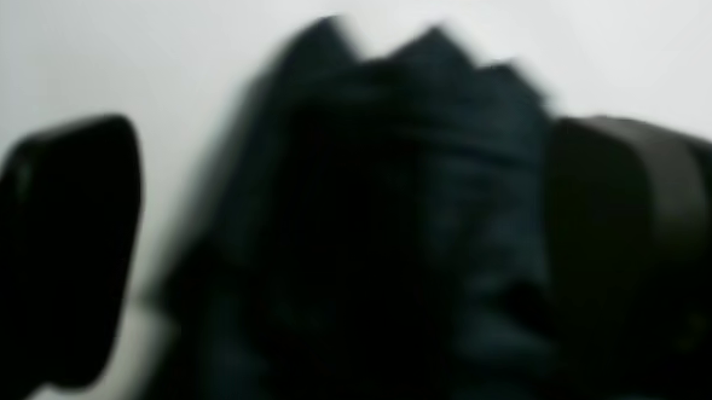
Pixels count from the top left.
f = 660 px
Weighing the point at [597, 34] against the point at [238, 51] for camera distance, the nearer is the point at [238, 51].
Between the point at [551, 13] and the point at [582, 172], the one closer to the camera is the point at [582, 172].
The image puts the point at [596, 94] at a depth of 0.26 meters.
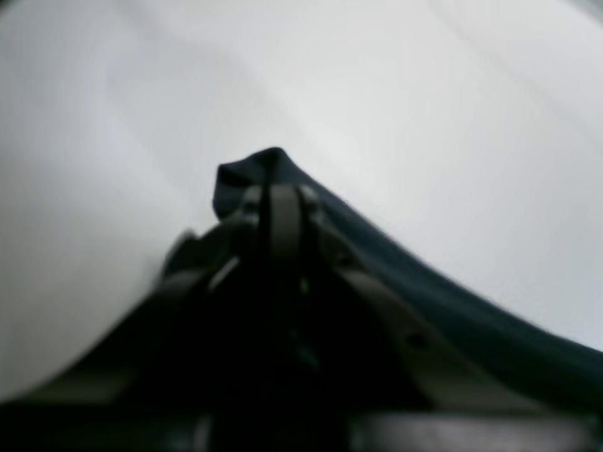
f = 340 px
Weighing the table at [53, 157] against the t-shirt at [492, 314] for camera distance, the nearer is the table.
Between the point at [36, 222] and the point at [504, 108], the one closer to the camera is the point at [36, 222].
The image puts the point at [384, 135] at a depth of 0.27 meters.
